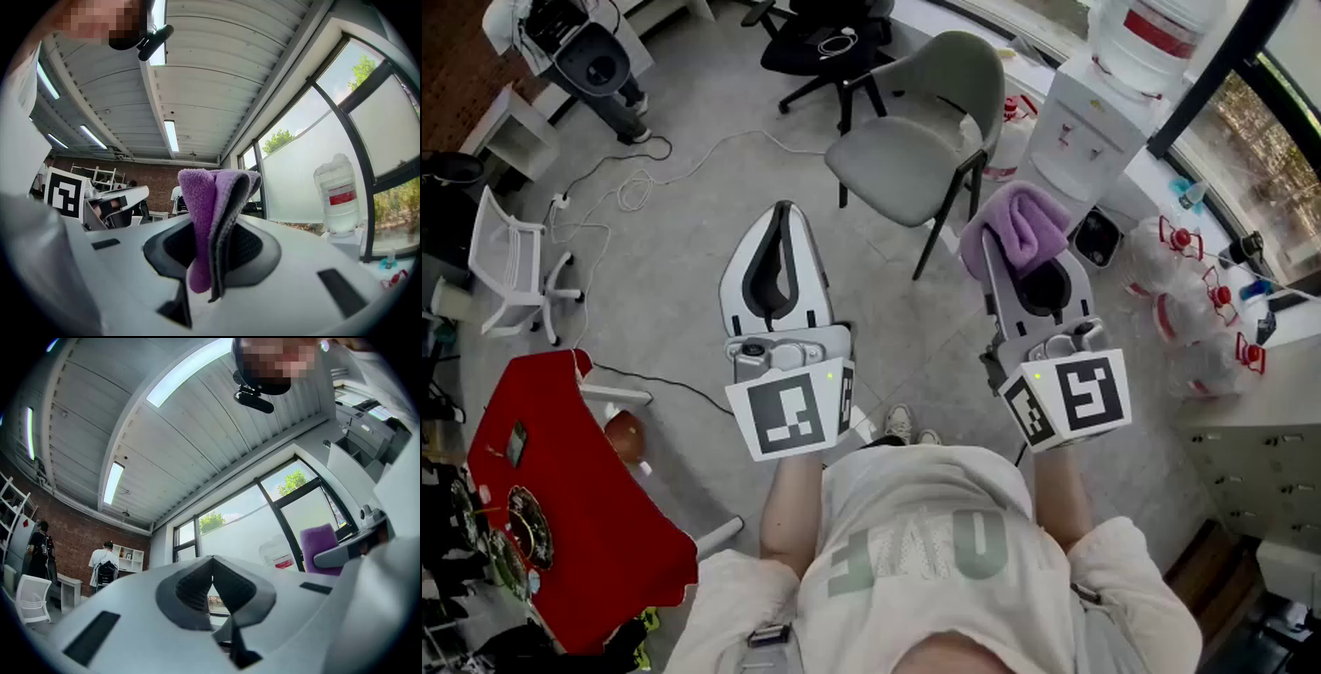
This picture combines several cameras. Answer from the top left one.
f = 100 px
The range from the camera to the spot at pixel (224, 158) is 11.4 feet.
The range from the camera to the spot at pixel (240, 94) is 4.9 feet.
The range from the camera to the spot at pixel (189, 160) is 12.6 feet.
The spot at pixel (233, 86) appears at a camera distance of 4.4 feet.
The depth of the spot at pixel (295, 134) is 4.1 feet.
